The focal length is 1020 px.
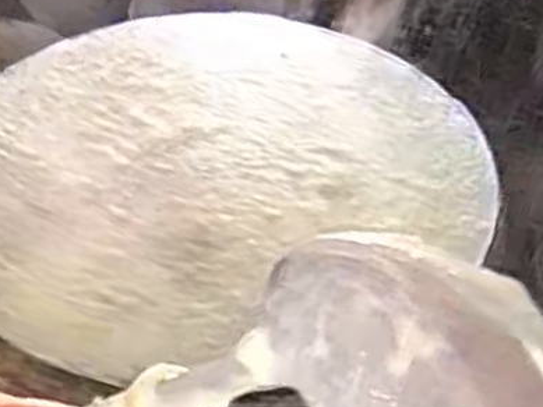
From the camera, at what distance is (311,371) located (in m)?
0.30

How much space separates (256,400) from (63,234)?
17.8 cm

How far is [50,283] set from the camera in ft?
2.12

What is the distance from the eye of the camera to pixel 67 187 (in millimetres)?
706

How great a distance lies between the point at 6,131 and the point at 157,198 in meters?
0.14

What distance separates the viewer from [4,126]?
75.7 centimetres

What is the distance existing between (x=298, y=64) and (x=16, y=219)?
0.26m

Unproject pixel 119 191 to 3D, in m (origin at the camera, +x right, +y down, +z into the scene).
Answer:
(-0.103, -0.008, 0.703)

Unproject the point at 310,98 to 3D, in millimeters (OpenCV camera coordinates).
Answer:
(30, -80, 774)

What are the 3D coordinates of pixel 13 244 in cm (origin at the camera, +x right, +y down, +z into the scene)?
(-16.6, 2.6, 66.8)

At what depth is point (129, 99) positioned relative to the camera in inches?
30.91

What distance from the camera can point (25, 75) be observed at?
2.637 ft

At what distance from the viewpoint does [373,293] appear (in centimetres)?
28.3

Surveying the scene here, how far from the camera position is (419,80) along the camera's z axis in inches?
31.51

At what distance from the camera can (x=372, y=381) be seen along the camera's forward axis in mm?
299
